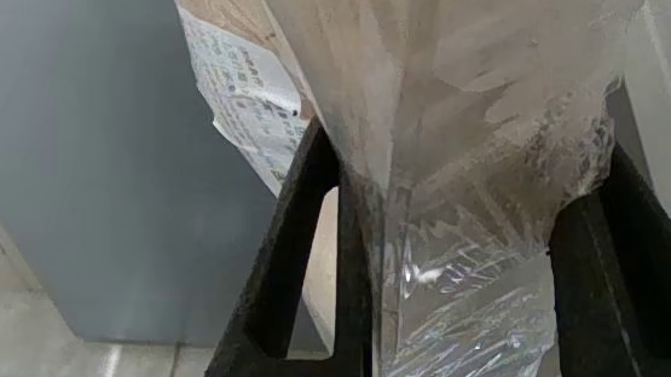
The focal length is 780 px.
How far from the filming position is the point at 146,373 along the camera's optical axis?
110.6 cm

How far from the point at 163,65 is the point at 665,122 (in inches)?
19.16

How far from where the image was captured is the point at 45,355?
1.133 m

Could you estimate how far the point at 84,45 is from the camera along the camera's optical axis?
2.186 ft

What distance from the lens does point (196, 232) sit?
2.895 ft

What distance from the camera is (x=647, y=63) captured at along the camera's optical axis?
0.289m

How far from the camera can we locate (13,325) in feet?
3.821

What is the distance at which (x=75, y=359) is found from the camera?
1.128 m

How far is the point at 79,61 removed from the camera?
2.241 ft

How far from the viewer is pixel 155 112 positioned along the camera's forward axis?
727mm

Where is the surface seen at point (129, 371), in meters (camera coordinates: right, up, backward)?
(-0.278, -0.247, -1.111)

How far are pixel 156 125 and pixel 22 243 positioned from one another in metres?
0.302

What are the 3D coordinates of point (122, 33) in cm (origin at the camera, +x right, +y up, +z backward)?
(-17.3, 12.8, -65.1)

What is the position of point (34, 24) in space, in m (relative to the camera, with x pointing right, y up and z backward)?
(-0.245, 0.135, -0.654)

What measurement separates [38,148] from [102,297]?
0.299 metres
